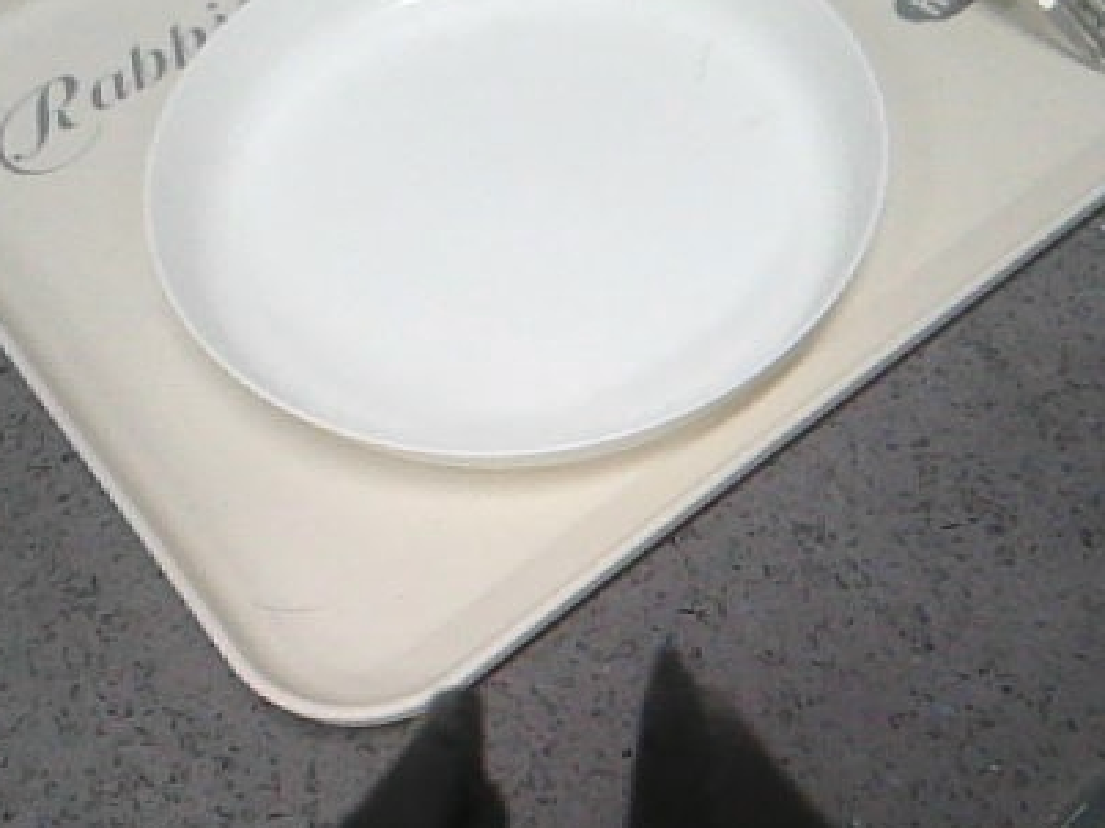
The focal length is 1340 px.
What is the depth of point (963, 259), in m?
0.330
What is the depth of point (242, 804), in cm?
27.4
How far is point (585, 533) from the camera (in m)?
0.298
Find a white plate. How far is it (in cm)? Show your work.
Location: (527, 168)
Endpoints: (149, 180), (884, 180)
Size in the image = 884 - 149 = 735 px
Real size ~ 18.1 cm
Distance = focal length * real size / size in the image = 1340 * 18.1 / 735 = 33.0 cm
